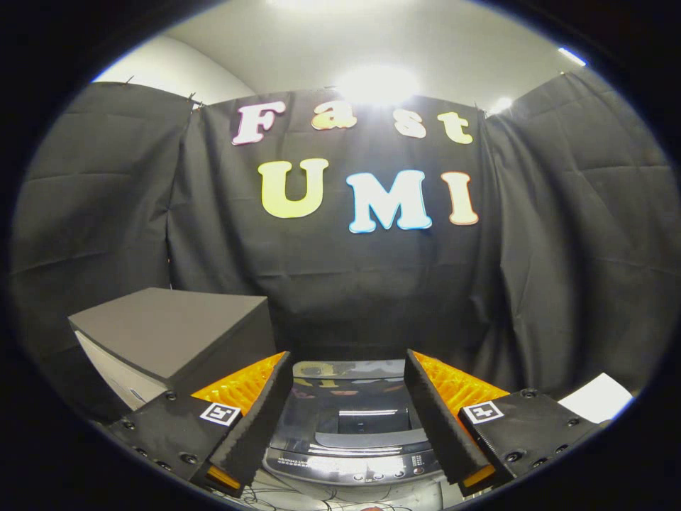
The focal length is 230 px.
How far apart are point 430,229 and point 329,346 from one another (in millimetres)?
786

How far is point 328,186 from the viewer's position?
1.045 meters

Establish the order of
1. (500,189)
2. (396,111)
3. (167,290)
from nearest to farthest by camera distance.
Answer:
(167,290), (500,189), (396,111)

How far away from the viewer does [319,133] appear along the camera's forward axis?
1.041 metres

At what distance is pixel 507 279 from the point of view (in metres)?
0.798

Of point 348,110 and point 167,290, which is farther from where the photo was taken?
point 348,110

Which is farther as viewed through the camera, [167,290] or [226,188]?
[226,188]

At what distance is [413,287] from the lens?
1002mm

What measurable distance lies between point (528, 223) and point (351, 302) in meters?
0.921

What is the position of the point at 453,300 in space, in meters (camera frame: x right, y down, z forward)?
(0.540, 0.244, 0.998)

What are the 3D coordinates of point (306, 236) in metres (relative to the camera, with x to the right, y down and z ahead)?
(-0.153, -0.098, 1.042)

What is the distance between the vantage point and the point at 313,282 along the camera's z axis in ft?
3.386

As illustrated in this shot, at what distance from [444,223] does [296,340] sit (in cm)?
93.8

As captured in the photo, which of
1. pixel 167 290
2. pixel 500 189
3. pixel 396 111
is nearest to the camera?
pixel 167 290

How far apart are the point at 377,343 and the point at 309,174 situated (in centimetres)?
97.5

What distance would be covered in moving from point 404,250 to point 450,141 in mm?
743

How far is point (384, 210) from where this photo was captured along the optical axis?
3.303 ft

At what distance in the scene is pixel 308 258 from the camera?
1.037m

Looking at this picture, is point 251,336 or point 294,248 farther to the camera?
point 294,248

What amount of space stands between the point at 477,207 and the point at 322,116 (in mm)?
970

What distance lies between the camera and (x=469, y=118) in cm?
102.7

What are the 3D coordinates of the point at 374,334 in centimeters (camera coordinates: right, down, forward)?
(15.8, 42.2, 101.6)

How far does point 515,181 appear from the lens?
854 mm
